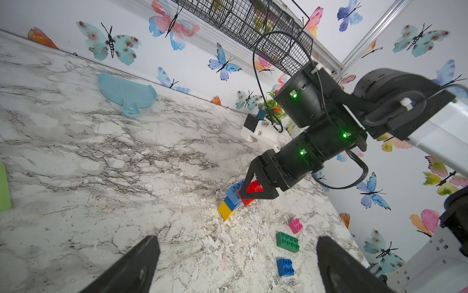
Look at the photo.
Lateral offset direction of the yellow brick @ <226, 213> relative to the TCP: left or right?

left

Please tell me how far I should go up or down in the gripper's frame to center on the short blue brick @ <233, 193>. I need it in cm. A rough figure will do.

down 13 cm

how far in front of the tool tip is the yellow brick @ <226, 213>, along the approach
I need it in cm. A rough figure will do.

22 cm

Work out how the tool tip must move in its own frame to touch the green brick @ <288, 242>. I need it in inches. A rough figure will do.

right 6 in, down 13 in and forward 9 in

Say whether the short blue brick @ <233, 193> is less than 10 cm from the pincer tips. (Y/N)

N

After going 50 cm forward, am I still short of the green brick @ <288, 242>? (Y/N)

N

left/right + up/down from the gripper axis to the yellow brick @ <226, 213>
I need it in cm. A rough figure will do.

left 2 cm and down 21 cm

